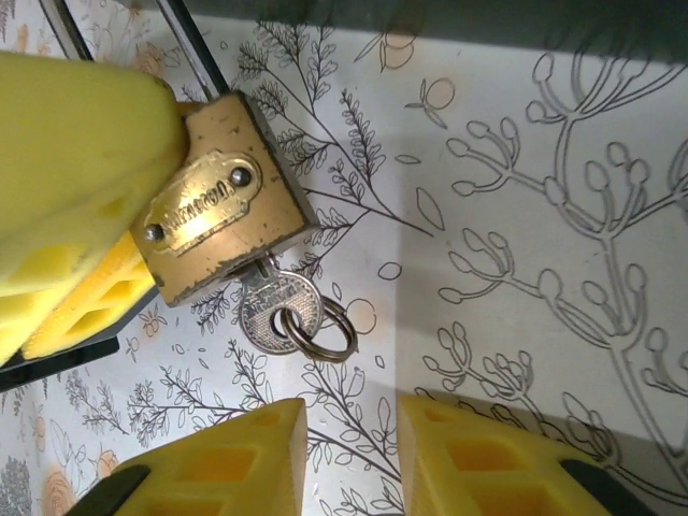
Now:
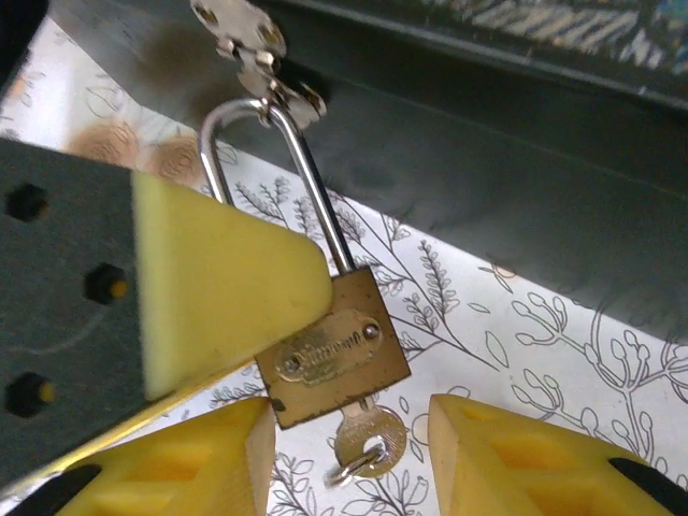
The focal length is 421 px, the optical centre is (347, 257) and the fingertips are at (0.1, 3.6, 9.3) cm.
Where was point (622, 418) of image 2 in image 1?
[599, 278]
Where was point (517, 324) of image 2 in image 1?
[454, 169]
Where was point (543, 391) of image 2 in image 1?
[487, 255]
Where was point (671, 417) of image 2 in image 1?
[680, 266]
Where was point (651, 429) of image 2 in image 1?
[645, 288]
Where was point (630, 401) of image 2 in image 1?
[612, 251]
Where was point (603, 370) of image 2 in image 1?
[572, 211]
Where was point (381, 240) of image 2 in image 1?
[302, 103]
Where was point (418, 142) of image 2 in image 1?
out of view
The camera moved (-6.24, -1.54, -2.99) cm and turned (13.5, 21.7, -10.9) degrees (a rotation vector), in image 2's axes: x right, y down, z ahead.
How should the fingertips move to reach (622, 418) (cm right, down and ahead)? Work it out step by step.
Match in image 1: (599, 278)
Lens distortion: small
With the camera's turn undone = (599, 278) rotated by (-13.5, -21.7, 10.9) degrees = (406, 401)
Parallax in x = 406 - 622 = -216 px
Pixels from centre = 406 - 347 = 59 px
Depth = (focal length * move right - pixels from centre * move ahead) / parallax = (421 * (-6.24) - 59 * (-2.99)) / (-216) = (-2627.04 - (-176.41)) / (-216) = -2450.63 / (-216) = 11.3 cm
Right of the camera = (x - centre x) * depth / focal length = (622 - 347) * 11.3 / 421 = 7.4 cm
Down from the camera = (y - centre y) * depth / focal length = (418 - 257) * 11.3 / 421 = 4.3 cm
From the fingertips = (right, down, depth) - fingertips = (7.4, 4.3, 11.3) - (0.1, 3.6, 9.3) = (7.3, 0.7, 2.0) cm
Would closing now pinch that exact spot? no
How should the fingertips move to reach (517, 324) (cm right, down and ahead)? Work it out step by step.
Match in image 1: (454, 169)
Lens distortion: small
With the camera's turn undone = (454, 169) rotated by (-13.5, -21.7, 10.9) degrees = (297, 277)
Parallax in x = 297 - 517 = -220 px
Pixels from centre = 297 - 347 = -50 px
Depth = (focal length * move right - pixels from centre * move ahead) / parallax = (421 * (-6.24) - (-50) * (-2.99)) / (-220) = (-2627.04 - 149.5) / (-220) = -2776.54 / (-220) = 12.6 cm
Right of the camera = (x - centre x) * depth / focal length = (517 - 347) * 12.6 / 421 = 5.1 cm
Down from the camera = (y - centre y) * depth / focal length = (324 - 257) * 12.6 / 421 = 2.0 cm
From the fingertips = (right, down, depth) - fingertips = (5.1, 2.0, 12.6) - (0.1, 3.6, 9.3) = (5.0, -1.6, 3.3) cm
Would closing now pinch that exact spot? no
